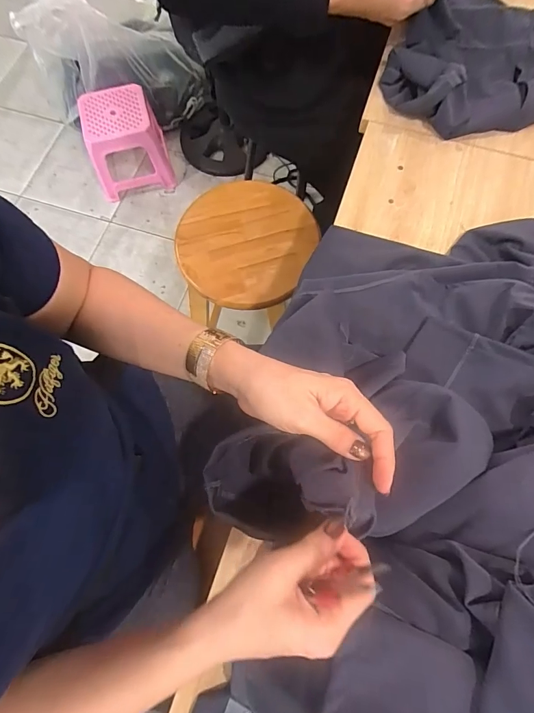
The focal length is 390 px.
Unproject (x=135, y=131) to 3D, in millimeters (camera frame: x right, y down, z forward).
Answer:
(-431, -738, 1282)

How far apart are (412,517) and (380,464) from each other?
0.12 m

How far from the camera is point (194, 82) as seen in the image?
148.2cm

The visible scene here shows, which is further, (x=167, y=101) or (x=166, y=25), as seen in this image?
(x=167, y=101)

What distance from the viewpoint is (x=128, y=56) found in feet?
4.25

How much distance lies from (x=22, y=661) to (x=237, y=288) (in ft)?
1.93

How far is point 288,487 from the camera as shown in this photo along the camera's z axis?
393 millimetres

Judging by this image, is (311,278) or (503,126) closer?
(311,278)

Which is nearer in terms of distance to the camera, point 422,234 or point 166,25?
point 422,234

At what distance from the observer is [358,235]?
56.3cm

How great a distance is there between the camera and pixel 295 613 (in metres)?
0.24

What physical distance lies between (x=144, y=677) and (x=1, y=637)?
9.4 centimetres

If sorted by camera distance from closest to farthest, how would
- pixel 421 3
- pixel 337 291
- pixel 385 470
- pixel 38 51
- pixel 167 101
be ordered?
pixel 385 470
pixel 337 291
pixel 421 3
pixel 38 51
pixel 167 101

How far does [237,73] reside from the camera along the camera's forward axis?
0.75 metres

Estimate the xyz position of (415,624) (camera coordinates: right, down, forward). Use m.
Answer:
(0.114, 0.207, 0.300)

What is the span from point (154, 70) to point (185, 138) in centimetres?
23.2

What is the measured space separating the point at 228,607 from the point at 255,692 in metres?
0.18

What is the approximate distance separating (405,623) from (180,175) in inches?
63.93

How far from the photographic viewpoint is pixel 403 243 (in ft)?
1.82

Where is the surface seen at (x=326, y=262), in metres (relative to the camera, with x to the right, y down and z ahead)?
(0.084, -0.133, 0.550)

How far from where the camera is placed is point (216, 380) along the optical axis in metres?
0.31

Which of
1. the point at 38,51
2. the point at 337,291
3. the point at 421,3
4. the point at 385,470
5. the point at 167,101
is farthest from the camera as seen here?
the point at 167,101

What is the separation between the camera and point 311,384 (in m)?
0.28
